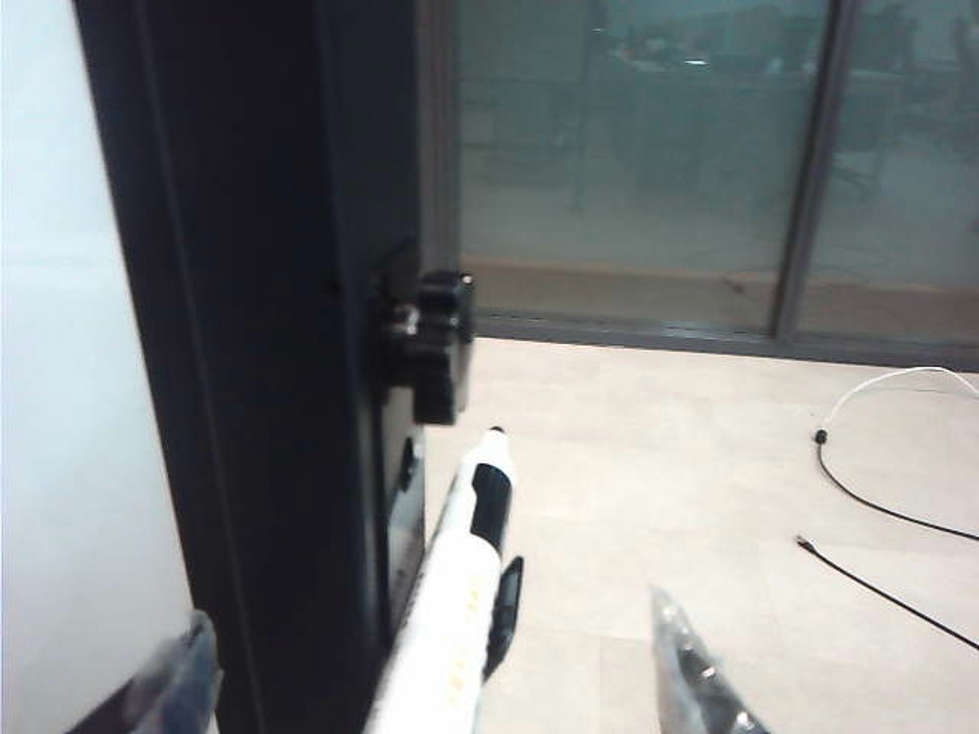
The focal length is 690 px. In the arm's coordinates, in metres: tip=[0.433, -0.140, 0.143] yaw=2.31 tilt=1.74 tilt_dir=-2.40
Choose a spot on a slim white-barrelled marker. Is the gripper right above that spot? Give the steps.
Slim white-barrelled marker: pixel (459, 591)
Going straight down, the gripper lands at: (432, 688)
Gap right in the image ≈ 0.002 m
Gap up in the image ≈ 0.020 m
Image right, in the arm's axes = (cos(yaw), sin(yaw)) = (cos(2.31), sin(2.31)) = (-0.674, 0.739)
Image up, in the arm's axes = (-sin(yaw), cos(yaw)) = (-0.739, -0.674)
Move = gap right · image right + gap up · image up = 0.002 · (-0.674, 0.739) + 0.020 · (-0.739, -0.674) = (-0.016, -0.012) m
Goal = tip + move = (0.433, -0.140) + (-0.016, -0.012) = (0.417, -0.152) m
Distance to move = √((-0.016)² + (-0.012)²) = 0.02000 m
Lined up (within 0.02 m)? 0.02000 ≥ 0.02, so no
